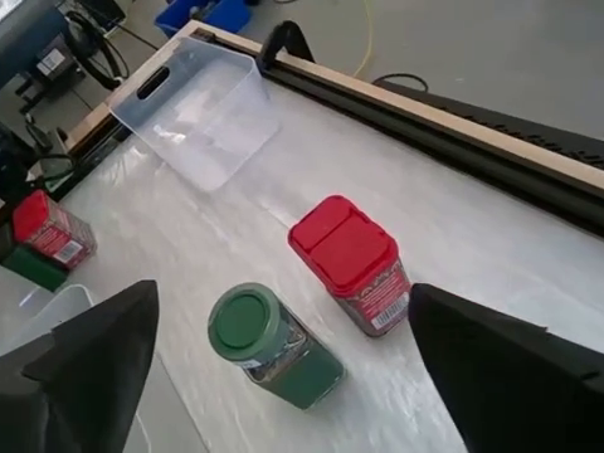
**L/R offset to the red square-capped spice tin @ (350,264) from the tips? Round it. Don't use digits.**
right by five centimetres

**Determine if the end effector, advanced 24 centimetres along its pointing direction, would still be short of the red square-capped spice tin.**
no

